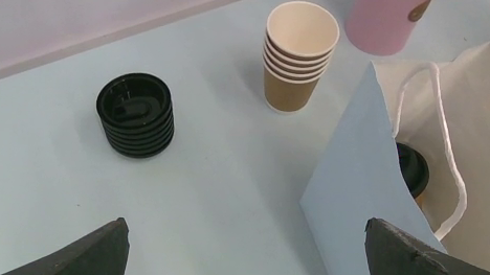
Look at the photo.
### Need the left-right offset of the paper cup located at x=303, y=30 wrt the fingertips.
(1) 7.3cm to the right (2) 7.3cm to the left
(1) 7.3cm to the right

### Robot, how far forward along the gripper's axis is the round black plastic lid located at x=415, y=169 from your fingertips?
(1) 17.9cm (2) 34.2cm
(1) 17.9cm

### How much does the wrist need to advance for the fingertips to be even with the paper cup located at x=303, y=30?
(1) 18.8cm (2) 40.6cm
(2) 40.6cm

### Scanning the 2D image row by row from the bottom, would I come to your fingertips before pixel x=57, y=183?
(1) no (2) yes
(2) yes

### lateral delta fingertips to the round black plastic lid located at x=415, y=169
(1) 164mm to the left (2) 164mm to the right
(2) 164mm to the right

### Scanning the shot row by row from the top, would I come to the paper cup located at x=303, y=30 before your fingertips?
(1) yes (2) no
(1) yes

